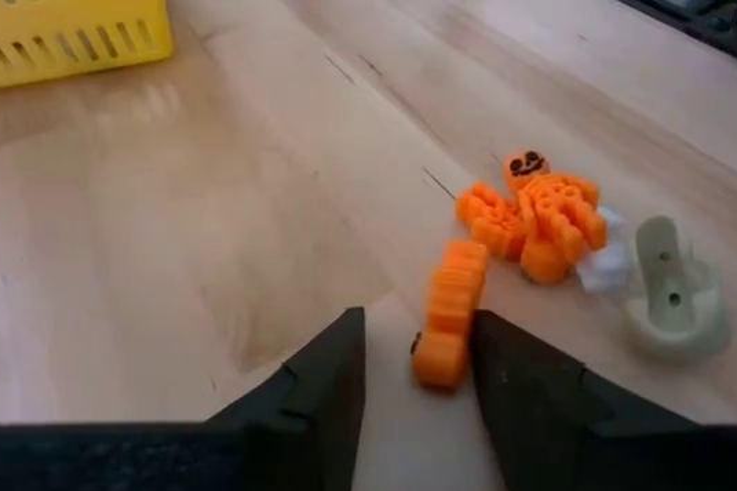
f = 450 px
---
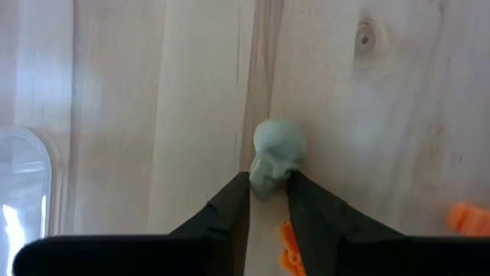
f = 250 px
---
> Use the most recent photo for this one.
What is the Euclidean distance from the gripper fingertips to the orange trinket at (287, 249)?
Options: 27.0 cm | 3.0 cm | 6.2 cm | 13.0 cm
3.0 cm
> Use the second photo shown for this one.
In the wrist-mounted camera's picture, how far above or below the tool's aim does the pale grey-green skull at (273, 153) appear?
1.6 cm up
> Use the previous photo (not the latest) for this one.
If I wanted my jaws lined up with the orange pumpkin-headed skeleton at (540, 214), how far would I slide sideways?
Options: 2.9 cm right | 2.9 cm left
2.9 cm right
